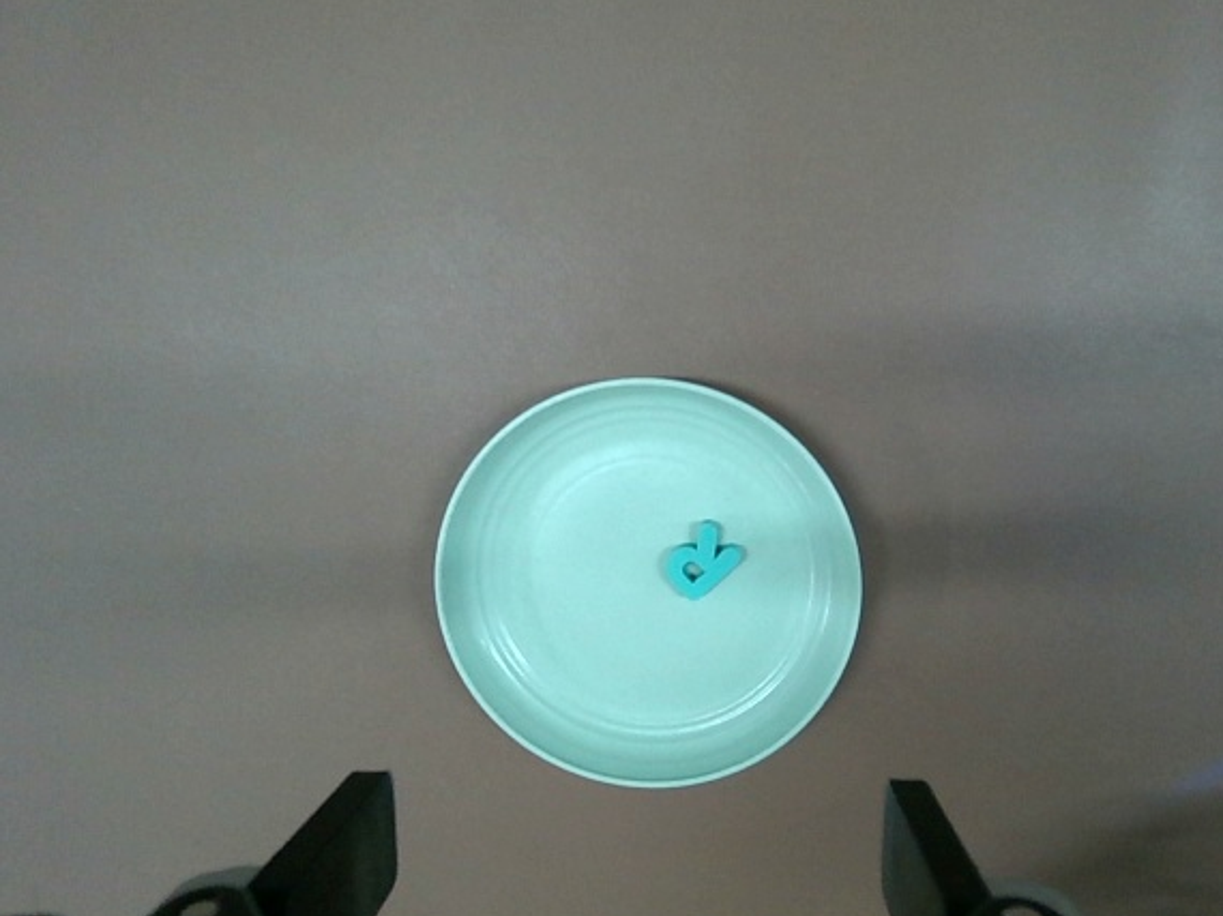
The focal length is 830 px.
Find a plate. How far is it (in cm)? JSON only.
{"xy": [651, 578], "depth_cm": 40.8}
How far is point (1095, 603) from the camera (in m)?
0.407
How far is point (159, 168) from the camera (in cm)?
38.3
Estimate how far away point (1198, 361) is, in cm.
38.1
